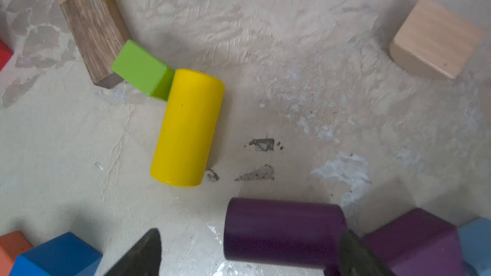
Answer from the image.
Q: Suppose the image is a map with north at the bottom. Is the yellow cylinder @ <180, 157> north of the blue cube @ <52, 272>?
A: no
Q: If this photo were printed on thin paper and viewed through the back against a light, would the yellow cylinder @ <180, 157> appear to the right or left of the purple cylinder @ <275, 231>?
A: right
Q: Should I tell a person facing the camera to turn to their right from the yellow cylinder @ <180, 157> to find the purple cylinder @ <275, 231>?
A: no
